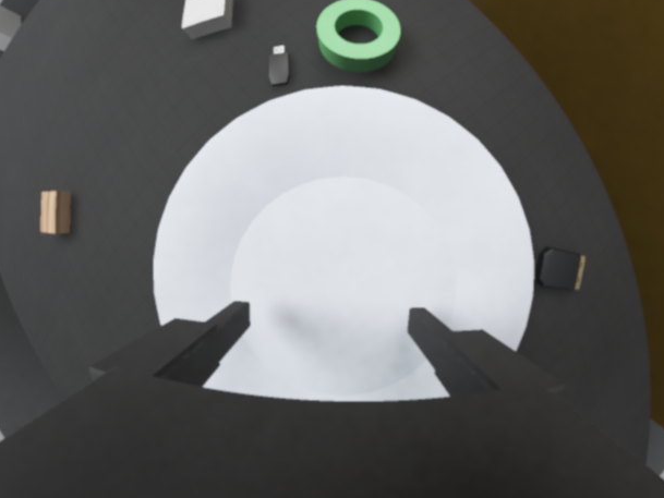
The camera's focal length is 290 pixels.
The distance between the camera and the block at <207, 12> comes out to 15.3 cm.
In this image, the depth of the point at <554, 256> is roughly 16.8 cm.
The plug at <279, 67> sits 16.9 cm from the camera.
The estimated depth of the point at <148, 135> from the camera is 18.2 cm.
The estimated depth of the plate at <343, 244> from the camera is 18.1 cm.
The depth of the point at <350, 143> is 16.8 cm.
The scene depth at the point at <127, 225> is 19.0 cm.
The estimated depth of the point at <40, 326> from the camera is 21.0 cm.
